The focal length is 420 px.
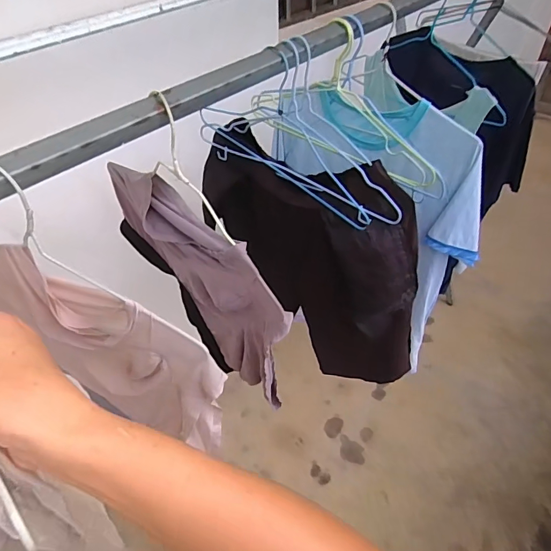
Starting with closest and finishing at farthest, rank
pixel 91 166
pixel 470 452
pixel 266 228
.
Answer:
pixel 266 228, pixel 91 166, pixel 470 452

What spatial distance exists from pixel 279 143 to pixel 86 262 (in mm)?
536

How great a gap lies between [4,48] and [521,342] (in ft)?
5.749

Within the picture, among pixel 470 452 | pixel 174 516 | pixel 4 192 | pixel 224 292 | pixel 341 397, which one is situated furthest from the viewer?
pixel 341 397

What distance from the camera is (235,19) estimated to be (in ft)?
3.345

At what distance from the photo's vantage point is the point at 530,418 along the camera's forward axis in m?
1.401

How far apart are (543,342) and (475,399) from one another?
1.262 ft

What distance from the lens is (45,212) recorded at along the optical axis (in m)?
0.922

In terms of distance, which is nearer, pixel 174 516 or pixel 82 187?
pixel 174 516

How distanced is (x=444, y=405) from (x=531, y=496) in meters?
0.341

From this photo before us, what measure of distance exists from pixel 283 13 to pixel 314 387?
124.5 centimetres

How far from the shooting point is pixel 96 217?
3.181 ft

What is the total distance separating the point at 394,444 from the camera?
1378 mm

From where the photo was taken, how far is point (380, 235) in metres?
0.645

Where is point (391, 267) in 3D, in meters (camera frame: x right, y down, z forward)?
(0.187, -0.013, 0.673)

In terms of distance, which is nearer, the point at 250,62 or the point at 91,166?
the point at 250,62

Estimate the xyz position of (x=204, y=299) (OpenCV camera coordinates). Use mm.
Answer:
(-112, 39, 660)

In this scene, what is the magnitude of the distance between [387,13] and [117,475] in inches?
28.83

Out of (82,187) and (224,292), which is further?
(82,187)

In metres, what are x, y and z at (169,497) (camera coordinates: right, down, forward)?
(-0.060, 0.125, 0.235)

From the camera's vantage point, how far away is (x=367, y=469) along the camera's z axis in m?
1.336

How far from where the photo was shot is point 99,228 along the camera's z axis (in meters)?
0.981

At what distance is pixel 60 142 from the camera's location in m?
0.393
